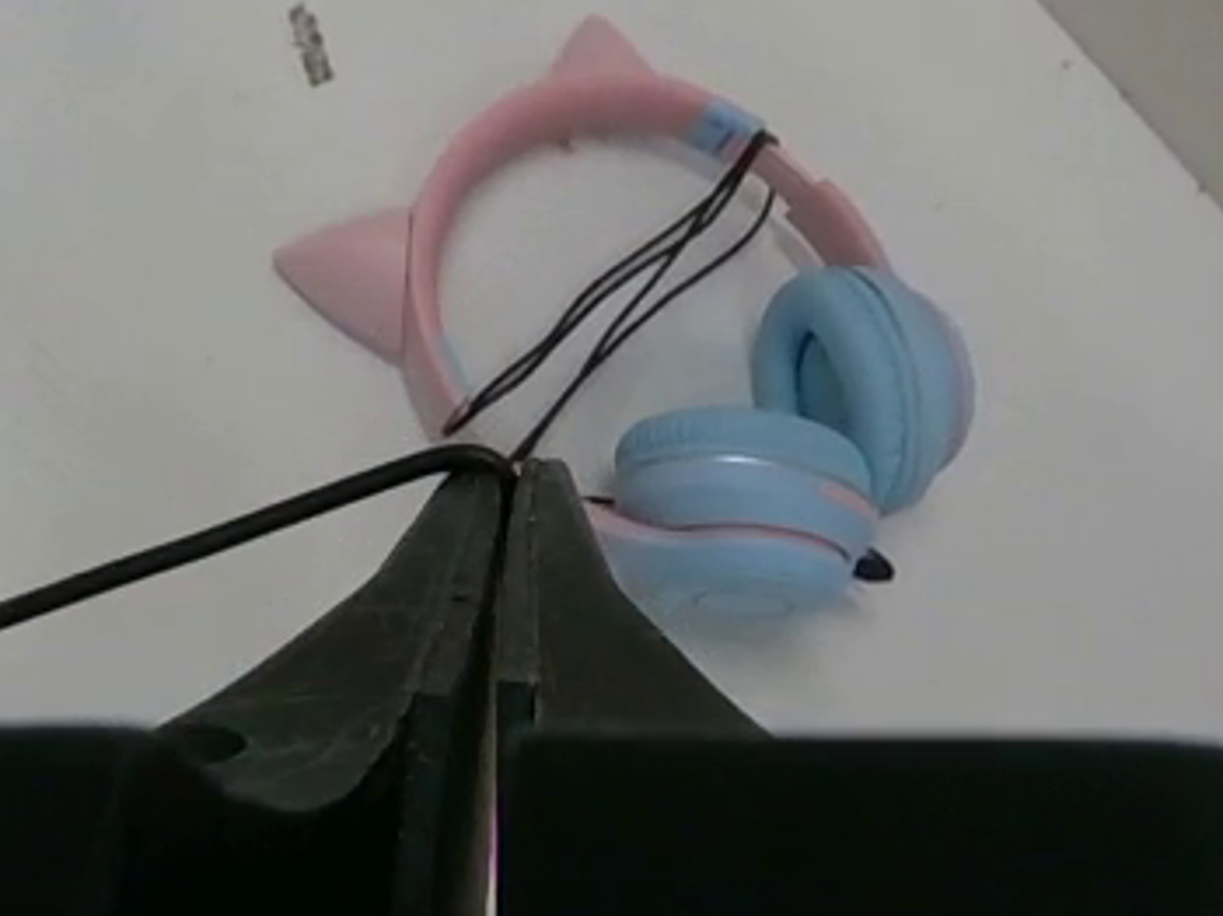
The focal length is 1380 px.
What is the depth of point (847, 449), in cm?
44.0
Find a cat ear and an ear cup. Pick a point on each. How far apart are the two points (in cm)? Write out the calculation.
Cat ear: pixel (351, 267), depth ≈ 45.2 cm
Ear cup: pixel (857, 354), depth ≈ 46.0 cm
Difference across the image ≈ 17.1 cm
Depth difference = 46.0 − 45.2 = 0.8 cm
Straight-line distance = √(difference across the image² + depth difference²) = √(17.1² + 0.8²) = 17.1 cm
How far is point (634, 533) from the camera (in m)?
0.43
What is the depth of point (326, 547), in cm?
43.4
